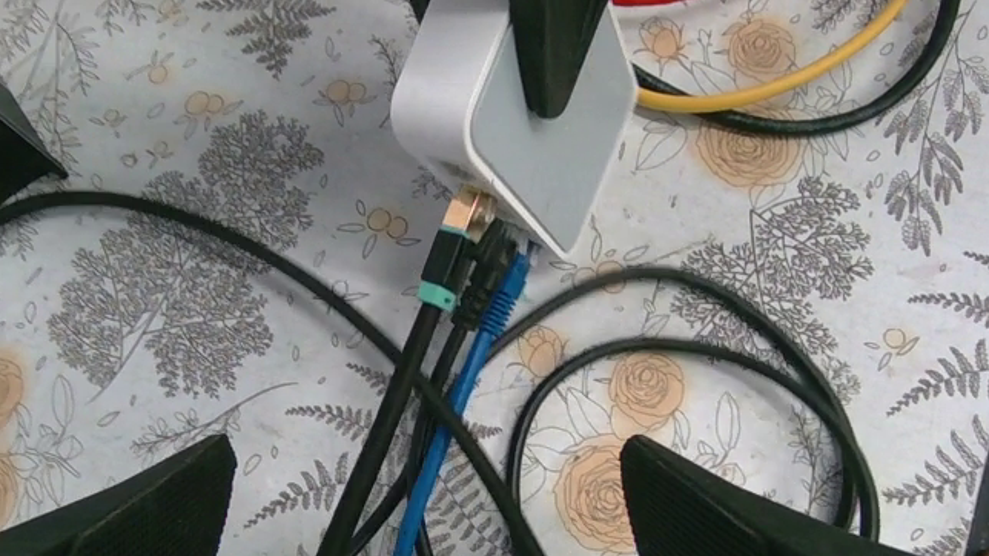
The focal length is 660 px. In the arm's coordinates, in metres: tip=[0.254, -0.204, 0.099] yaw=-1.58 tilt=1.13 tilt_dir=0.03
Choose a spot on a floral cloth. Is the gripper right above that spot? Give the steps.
Floral cloth: at (99, 341)
Spot straight below the gripper: (453, 475)
Offset right in the image ≈ -0.137 m
Offset up in the image ≈ 0.051 m
Image right, in the arm's axes = (cos(yaw), sin(yaw)) = (cos(-1.58), sin(-1.58)) = (-0.009, -1.000)
Image up, in the arm's axes = (-sin(yaw), cos(yaw)) = (1.000, -0.009)
Move = offset right × image right + offset up × image up = -0.137 × (-0.009, -1.000) + 0.051 × (1.000, -0.009) = (0.052, 0.137) m
Target = tip + move = (0.254, -0.204) + (0.052, 0.137) = (0.306, -0.067) m
Distance to move = √(0.052² + 0.137²) = 0.147 m
Lined up (within 0.02 m)? 0.147 ≥ 0.02, so no
